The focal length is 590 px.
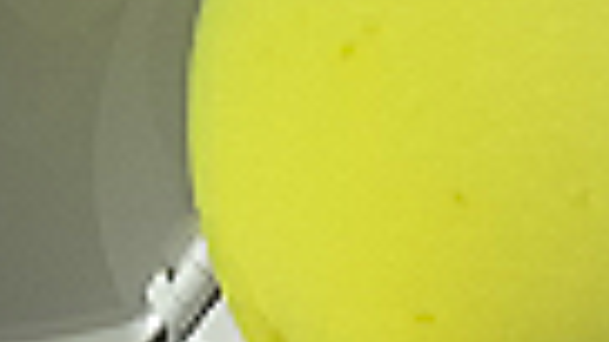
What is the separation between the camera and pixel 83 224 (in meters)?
0.283

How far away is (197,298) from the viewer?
0.999 feet

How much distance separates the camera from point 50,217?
0.274 meters

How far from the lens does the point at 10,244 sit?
27.1cm

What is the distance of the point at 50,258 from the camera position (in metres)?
0.283

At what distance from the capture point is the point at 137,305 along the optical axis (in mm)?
318

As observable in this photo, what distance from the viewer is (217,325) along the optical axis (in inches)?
11.95

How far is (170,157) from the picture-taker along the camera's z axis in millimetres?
285
